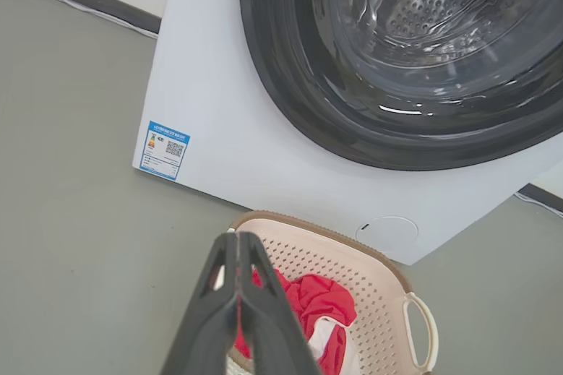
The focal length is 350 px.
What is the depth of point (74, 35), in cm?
90.6
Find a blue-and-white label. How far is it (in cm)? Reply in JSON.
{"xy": [165, 141], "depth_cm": 59.4}
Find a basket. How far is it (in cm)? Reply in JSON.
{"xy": [306, 250], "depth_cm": 56.5}
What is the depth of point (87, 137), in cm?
68.4
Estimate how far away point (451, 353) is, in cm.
64.5
